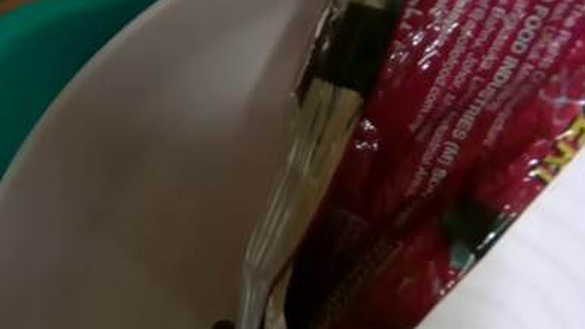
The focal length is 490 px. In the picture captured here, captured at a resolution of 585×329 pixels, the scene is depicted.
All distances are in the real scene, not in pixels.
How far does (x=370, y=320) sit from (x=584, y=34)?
5.0 cm

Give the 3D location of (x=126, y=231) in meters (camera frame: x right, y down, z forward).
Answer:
(-0.034, 0.014, 0.097)

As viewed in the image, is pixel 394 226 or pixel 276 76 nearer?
pixel 394 226

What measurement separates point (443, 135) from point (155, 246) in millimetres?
60

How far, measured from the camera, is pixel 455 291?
4.23 inches

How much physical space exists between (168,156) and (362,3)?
4.6 cm

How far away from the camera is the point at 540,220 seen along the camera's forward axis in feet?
0.353

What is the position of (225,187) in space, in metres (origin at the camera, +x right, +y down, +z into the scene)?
(-0.014, 0.005, 0.101)

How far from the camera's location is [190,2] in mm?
84

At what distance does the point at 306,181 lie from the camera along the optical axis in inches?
3.17

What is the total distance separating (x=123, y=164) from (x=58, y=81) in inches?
0.84

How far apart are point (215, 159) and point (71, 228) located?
3.1 centimetres

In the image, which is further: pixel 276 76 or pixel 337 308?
pixel 276 76

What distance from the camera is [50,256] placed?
0.296 feet

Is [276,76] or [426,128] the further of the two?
[276,76]

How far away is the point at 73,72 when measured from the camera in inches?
3.68

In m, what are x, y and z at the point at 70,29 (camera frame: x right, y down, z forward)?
(-0.043, -0.026, 0.091)

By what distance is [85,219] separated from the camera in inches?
3.64

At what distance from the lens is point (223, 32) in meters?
0.090

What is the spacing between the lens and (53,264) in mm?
91
